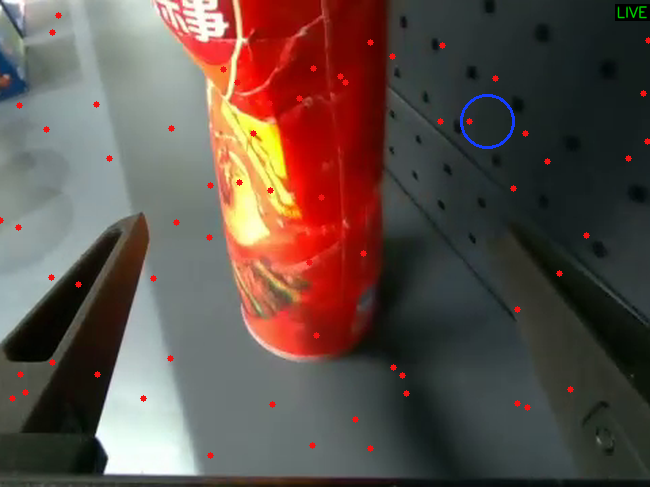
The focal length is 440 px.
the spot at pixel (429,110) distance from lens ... 21.3 centimetres
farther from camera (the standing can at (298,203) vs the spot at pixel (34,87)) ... The spot at pixel (34,87)
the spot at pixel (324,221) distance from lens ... 13.9 centimetres
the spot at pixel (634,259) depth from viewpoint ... 14.8 centimetres
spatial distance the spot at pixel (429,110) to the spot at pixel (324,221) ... 10.5 centimetres
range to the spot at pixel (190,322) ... 22.8 centimetres
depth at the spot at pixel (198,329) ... 22.6 centimetres
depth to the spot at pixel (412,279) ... 23.8 centimetres
